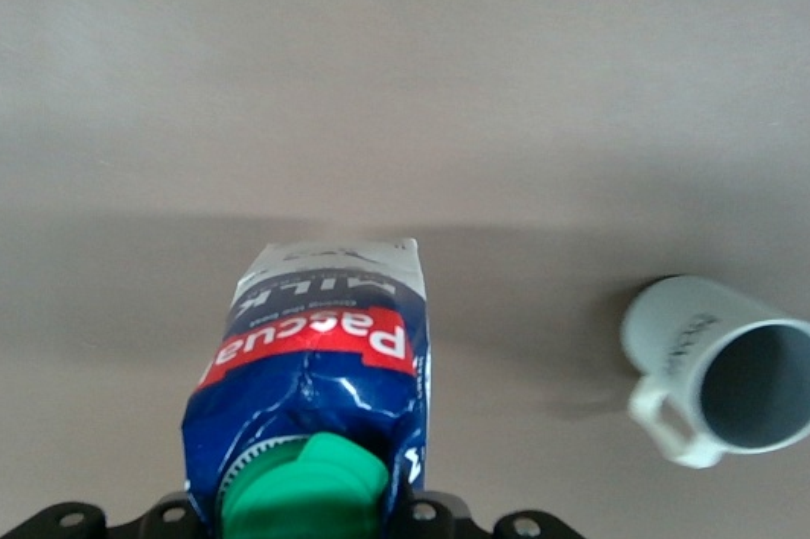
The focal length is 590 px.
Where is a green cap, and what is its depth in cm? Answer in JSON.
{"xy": [299, 533], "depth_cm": 10.9}
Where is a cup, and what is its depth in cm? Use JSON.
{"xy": [708, 343], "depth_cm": 32.4}
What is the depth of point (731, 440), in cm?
34.2
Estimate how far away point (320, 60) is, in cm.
36.9
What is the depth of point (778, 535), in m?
0.46
